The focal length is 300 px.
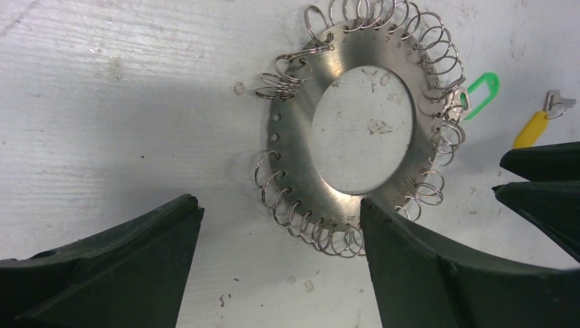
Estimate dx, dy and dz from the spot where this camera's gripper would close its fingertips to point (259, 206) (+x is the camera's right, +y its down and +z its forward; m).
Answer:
(-0.012, 0.006, 0.031)

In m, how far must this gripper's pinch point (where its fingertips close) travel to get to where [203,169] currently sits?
0.046

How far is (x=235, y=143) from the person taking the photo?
6.50 inches

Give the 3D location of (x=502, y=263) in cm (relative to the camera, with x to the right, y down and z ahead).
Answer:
(5.1, 2.3, 6.9)

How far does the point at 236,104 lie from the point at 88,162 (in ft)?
0.251

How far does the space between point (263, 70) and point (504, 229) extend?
0.301 metres

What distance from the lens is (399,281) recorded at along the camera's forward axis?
3.71 inches

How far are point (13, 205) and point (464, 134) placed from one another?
29.3 cm

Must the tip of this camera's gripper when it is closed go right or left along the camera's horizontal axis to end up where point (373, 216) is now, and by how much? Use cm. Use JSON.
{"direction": "right", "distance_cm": 4.1}

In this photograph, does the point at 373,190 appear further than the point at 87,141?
Yes

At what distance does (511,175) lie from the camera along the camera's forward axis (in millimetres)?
285

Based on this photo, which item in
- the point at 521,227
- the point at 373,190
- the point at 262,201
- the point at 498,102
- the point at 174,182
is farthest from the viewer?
the point at 521,227

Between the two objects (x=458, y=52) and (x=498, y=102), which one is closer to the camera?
(x=458, y=52)

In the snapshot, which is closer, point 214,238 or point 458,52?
point 214,238

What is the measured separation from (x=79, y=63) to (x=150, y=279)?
9.9 cm

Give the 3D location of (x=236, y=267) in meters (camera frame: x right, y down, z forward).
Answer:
(-0.032, 0.062, 0.185)

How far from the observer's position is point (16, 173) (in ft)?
0.419

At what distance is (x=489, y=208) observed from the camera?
28.3 centimetres

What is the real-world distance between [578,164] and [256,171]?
197 mm

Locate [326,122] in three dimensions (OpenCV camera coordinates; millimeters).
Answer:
(24, -28, 186)

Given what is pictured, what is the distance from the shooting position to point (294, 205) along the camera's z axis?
188mm

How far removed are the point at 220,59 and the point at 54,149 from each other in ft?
0.286

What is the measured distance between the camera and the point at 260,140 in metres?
0.171

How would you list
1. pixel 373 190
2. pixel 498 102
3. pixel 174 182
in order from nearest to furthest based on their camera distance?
1. pixel 174 182
2. pixel 373 190
3. pixel 498 102

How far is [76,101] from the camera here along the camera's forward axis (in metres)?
0.130

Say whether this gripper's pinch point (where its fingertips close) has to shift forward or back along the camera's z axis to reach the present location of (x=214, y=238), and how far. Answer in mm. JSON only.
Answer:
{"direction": "forward", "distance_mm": 24}

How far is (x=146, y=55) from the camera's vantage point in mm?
137
